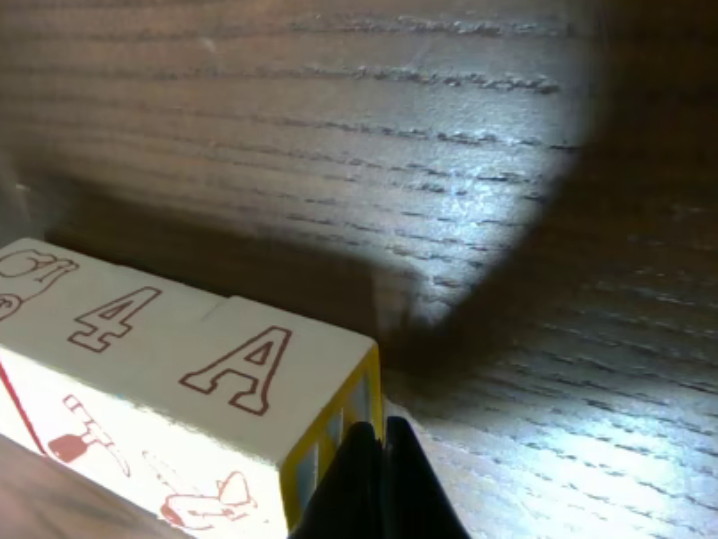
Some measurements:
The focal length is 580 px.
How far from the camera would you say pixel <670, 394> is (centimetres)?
7.4 cm
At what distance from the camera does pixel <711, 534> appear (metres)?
0.082 m
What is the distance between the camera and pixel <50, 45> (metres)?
0.098 m
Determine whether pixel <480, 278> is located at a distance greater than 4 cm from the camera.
Yes
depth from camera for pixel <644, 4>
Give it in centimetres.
5.4 cm
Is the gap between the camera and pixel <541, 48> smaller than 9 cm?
Yes
